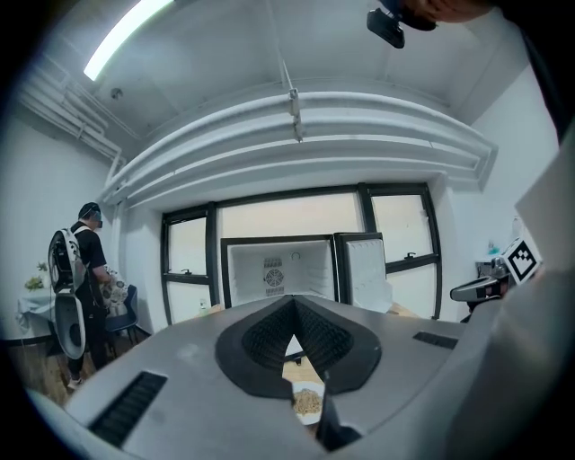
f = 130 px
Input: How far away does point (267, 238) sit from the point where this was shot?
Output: That's 17.3 inches.
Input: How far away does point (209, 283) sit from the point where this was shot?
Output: That's 51.1 inches.
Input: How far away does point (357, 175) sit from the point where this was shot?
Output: That's 44.1 inches.
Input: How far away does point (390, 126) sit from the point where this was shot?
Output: That's 28.3 inches.
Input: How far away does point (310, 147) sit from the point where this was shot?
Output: That's 40.8 inches.
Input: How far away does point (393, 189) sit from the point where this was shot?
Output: That's 47.7 inches.
